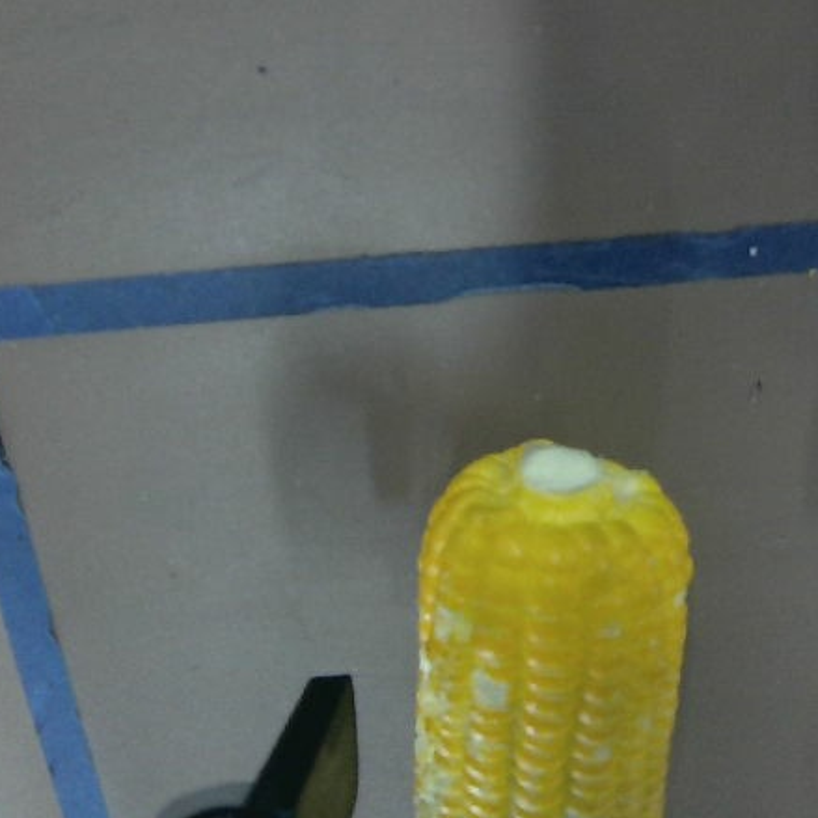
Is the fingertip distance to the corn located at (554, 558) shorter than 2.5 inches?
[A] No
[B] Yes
[B]
